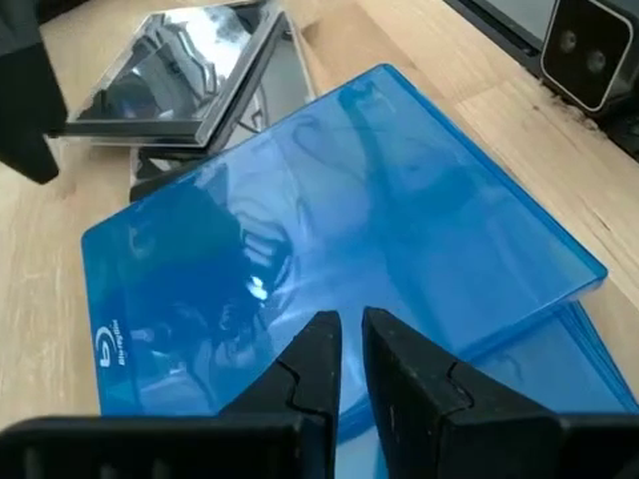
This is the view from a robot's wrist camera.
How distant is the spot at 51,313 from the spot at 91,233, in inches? ~3 in
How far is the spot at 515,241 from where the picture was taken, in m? Looks like 0.15 m.
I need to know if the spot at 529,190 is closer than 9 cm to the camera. no
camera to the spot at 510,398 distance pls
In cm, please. 6 cm from the camera.
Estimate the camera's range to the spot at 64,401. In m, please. That's 0.20 m.
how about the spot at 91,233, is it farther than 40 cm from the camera no
